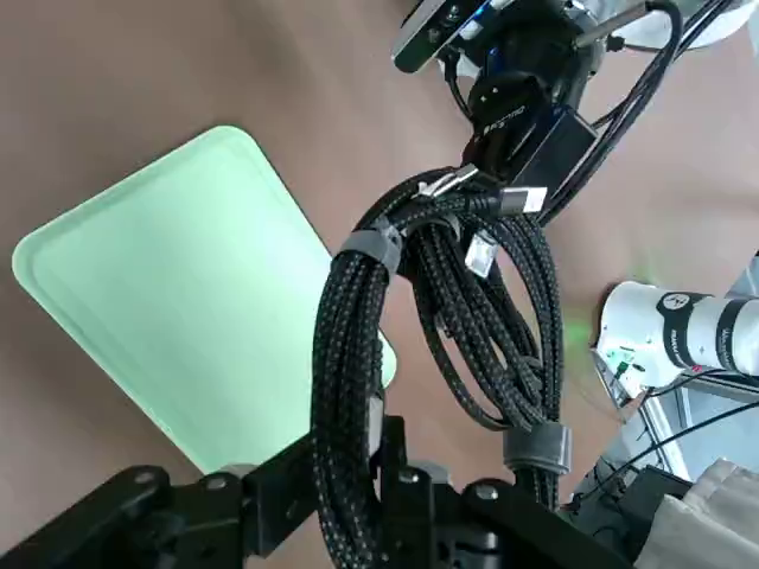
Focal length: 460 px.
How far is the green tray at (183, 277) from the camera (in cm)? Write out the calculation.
Physical size ≈ 27.0 cm
Opposite edges: (108, 373), (316, 235)
Apparent size = √((316 - 108)² + (373 - 235)²) = 250 px
Depth = focal length · physical size / apparent size = 460 · 27.0 / 250 = 49.7 cm
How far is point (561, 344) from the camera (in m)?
0.17
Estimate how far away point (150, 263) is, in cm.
48.3
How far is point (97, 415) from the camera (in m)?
0.47
